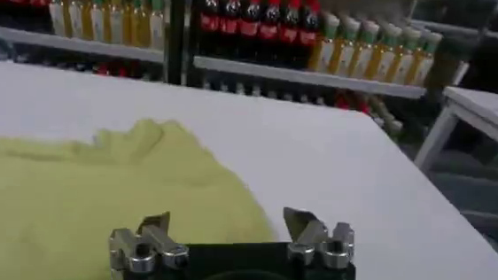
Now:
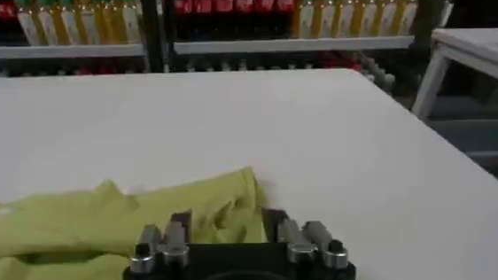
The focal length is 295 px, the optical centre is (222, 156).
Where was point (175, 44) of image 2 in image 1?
[195, 58]
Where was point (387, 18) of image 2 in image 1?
[403, 67]
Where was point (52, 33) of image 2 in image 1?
[79, 27]
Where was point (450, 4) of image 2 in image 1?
[466, 65]
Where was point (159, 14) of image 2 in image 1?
[186, 27]
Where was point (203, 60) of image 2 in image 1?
[219, 78]
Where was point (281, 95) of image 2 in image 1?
[291, 126]
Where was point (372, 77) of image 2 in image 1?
[381, 121]
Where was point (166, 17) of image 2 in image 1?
[192, 30]
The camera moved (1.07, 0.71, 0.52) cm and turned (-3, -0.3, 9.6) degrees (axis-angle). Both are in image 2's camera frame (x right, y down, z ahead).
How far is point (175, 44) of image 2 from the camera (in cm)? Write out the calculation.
In image 1: (195, 58)
Lens distortion: small
Corrected for the turn = (195, 58) rotated by (3, 0.3, -9.6) degrees = (179, 47)
Parallax in x = 179 - 175 = 4 px, too small to triangulate
Depth by eye ≈ 105.0 cm
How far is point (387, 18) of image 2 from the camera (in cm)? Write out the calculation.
In image 1: (403, 67)
Lens distortion: small
Corrected for the turn = (403, 67) rotated by (3, 0.3, -9.6) degrees = (390, 20)
Parallax in x = 390 - 387 = 3 px, too small to triangulate
Depth by eye ≈ 105.3 cm
